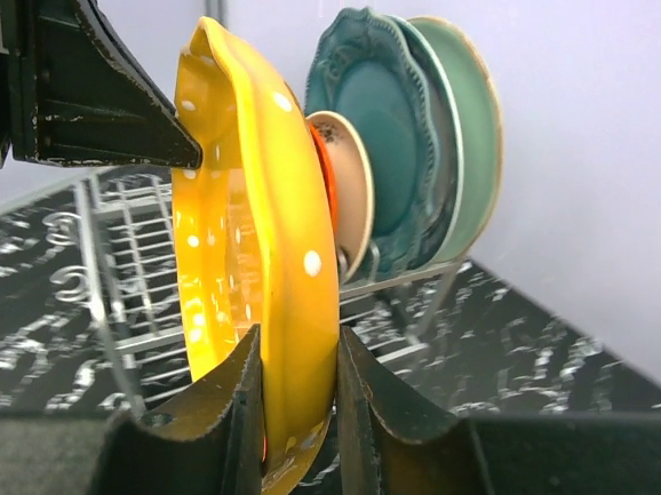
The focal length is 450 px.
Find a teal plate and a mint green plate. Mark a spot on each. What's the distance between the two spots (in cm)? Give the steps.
Teal plate: pixel (365, 78), depth ≈ 35.4 cm
Mint green plate: pixel (467, 72), depth ≈ 28.7 cm
Offset in the image plane ≈ 6.2 cm
Depth offset = 35.4 − 28.7 = 6.7 cm
Distance = √(offset in the image plane² + depth offset²) = √(6.2² + 6.7²) = 9.1 cm
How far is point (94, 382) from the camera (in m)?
0.504
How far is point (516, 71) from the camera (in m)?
0.512
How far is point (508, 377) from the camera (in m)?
0.568
